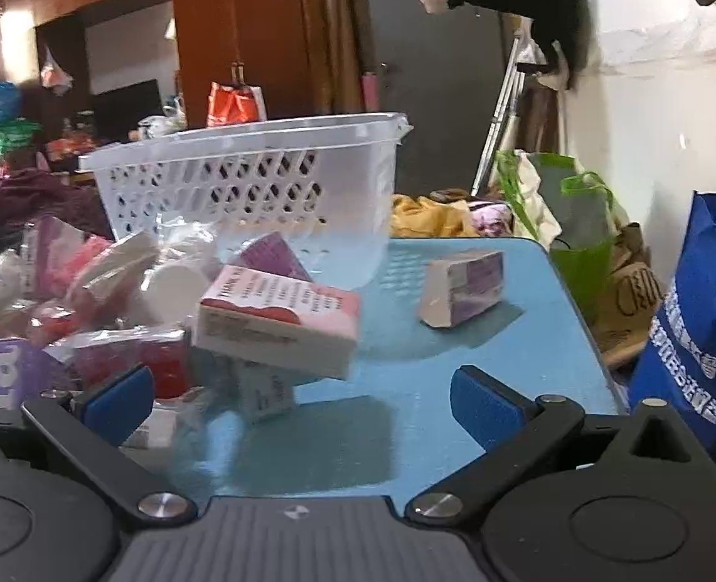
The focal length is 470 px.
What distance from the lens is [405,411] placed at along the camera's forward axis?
0.226m

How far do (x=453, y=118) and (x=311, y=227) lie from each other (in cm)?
247.4

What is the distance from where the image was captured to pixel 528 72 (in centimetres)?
128.3

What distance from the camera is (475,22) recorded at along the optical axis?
90.85 inches

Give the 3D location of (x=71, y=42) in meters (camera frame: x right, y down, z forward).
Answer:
(-2.060, -1.805, 2.596)

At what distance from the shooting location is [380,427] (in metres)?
0.216

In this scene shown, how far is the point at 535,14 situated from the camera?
1.049 m

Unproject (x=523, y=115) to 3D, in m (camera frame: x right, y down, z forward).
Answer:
(0.659, -0.665, 1.663)

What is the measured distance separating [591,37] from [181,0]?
2189mm

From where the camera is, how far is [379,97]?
254.3cm

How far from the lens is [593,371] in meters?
0.237

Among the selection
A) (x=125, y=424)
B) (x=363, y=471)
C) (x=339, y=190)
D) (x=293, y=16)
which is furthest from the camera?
(x=293, y=16)

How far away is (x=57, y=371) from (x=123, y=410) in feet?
0.388

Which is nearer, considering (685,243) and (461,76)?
(685,243)

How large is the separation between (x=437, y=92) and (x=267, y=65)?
3.189 ft

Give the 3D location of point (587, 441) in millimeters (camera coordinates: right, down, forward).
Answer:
(44, 29, 79)

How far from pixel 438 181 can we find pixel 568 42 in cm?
156.4

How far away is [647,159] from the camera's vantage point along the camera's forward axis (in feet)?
2.734

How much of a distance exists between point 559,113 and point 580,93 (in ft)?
0.661

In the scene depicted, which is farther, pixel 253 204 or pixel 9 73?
pixel 9 73

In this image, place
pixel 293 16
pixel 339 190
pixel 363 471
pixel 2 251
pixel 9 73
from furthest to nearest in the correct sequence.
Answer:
pixel 9 73, pixel 293 16, pixel 2 251, pixel 339 190, pixel 363 471

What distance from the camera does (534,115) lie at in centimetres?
158.4

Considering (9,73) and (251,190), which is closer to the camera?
(251,190)
